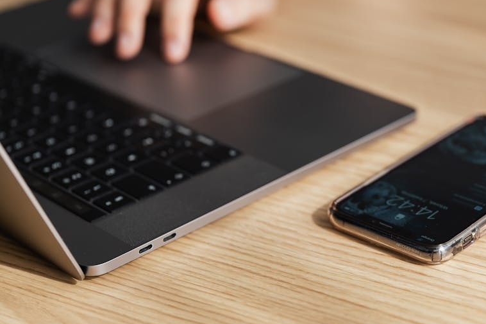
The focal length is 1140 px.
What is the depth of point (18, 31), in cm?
85.9
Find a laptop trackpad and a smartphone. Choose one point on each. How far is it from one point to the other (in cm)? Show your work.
Laptop trackpad: pixel (172, 82), depth: about 76.9 cm
Smartphone: pixel (453, 188), depth: about 61.3 cm
Gap across the image: about 18.0 cm
Depth gap = 76.9 - 61.3 = 15.6 cm
Distance = sqrt(gap across the image^2 + depth gap^2) = sqrt(18.0^2 + 15.6^2) = 23.8 cm
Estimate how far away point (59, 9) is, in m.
0.91
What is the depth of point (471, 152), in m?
0.64
